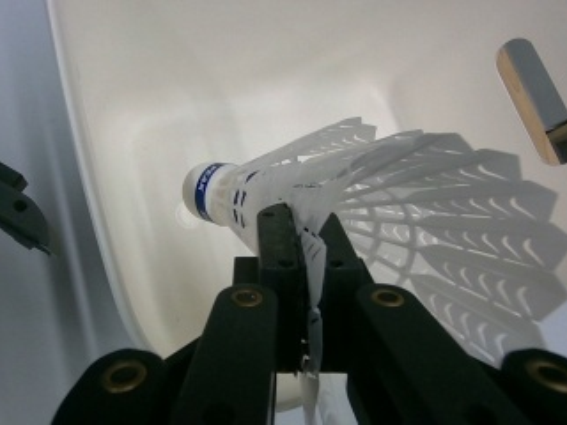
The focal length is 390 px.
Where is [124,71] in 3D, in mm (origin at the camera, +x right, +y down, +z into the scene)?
(-90, -80, 212)

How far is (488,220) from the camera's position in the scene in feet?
0.46

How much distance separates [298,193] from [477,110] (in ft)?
0.69

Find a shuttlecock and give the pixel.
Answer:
(346, 190)

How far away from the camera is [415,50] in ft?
0.96

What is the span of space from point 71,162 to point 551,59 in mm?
290

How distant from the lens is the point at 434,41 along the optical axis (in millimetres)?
283

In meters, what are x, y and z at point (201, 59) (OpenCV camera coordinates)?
(-0.051, -0.095, 0.234)

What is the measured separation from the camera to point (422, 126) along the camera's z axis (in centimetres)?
31.3

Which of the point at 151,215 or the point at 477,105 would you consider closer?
the point at 151,215

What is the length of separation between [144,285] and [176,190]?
2.49 inches

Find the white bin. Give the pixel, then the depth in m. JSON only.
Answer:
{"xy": [151, 107], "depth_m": 0.244}

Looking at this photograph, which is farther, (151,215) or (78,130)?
(151,215)

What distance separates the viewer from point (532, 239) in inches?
4.96

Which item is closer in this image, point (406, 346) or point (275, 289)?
point (406, 346)

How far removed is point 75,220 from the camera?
218 mm

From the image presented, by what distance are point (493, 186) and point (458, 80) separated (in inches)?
6.96

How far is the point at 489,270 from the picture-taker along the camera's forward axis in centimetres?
13.8

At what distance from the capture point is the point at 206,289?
0.767 ft
